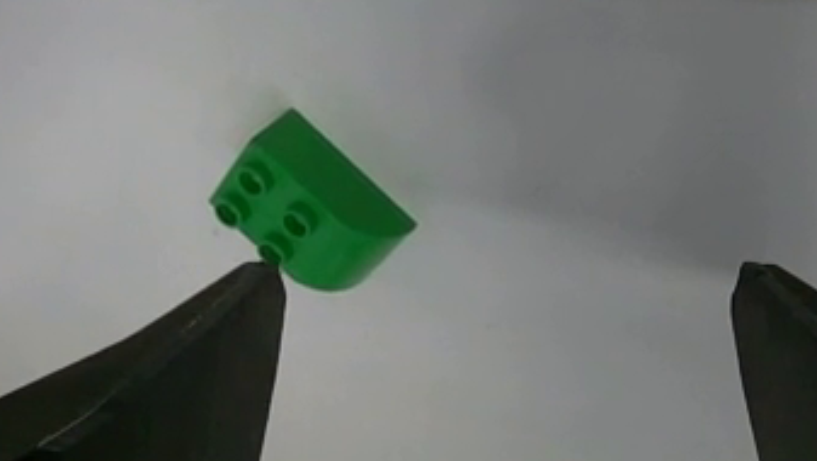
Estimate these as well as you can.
Measured from the fingertips, the small green lego at [294, 195] is 11.6 cm away.
